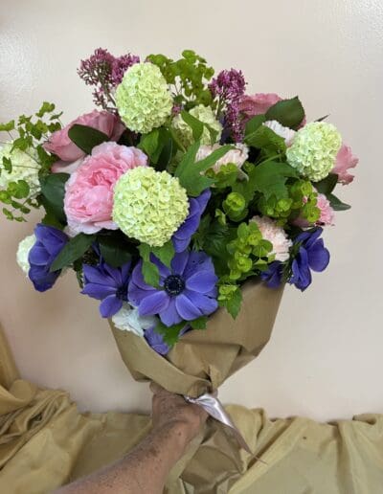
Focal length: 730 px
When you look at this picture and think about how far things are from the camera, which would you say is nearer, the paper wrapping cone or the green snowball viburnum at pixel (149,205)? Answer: the green snowball viburnum
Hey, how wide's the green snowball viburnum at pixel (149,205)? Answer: 3.1 inches
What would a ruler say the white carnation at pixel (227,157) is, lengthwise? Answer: 2.2 inches
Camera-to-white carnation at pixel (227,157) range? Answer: 30.8 inches
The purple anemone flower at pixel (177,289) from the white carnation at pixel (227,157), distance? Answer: 6.2 inches
